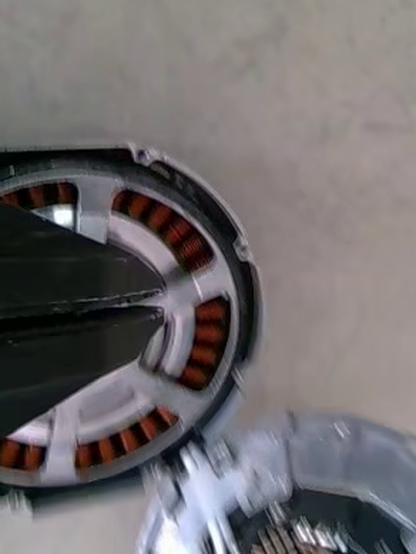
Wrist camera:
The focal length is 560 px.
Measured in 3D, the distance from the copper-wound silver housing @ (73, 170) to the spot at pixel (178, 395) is 0.051 m.
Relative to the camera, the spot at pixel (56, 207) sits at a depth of 0.108 m.
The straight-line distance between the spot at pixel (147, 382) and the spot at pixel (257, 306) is 0.029 m.
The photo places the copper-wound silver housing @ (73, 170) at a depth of 0.107 m.
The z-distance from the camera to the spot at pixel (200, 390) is 0.121 m.
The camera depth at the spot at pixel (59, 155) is 0.107 m.
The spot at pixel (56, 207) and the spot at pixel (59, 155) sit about 0.010 m from each other.
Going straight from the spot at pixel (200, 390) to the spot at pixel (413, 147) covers 0.101 m.
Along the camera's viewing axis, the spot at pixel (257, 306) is 0.126 m out.
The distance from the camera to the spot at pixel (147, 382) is 0.119 m.
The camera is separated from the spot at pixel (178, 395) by 0.120 m.
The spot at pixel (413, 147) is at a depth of 0.167 m.
